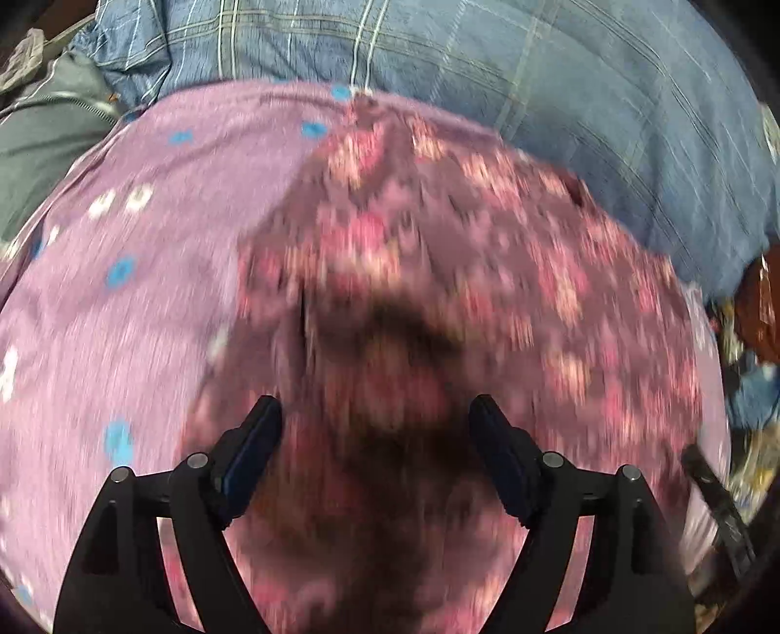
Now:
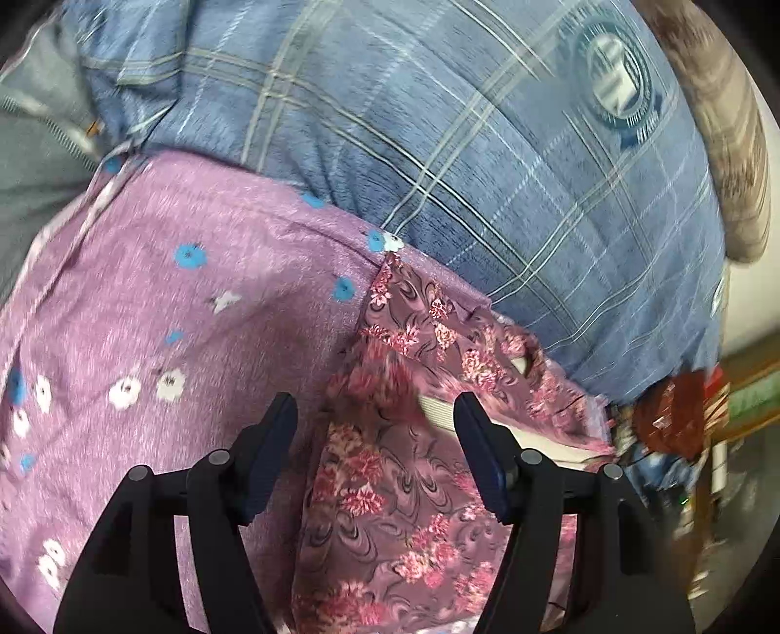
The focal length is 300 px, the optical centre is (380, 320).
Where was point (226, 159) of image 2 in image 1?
[210, 80]
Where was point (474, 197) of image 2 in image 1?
[417, 32]
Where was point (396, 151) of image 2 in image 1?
[329, 22]
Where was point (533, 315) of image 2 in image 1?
[559, 148]
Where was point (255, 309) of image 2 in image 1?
[217, 145]
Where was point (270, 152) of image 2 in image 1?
[239, 62]
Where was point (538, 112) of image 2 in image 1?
out of view
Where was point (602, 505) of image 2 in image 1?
on the gripper
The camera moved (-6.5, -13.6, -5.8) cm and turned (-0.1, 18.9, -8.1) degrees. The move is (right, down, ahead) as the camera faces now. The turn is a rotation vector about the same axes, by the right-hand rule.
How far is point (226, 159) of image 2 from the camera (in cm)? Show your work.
Same point in image 1: (210, 80)
Lens distortion: too large to triangulate
Depth ≈ 19.1 cm
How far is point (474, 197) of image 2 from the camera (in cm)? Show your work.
Same point in image 1: (417, 32)
Lens distortion: too large to triangulate
Depth ≈ 22.4 cm
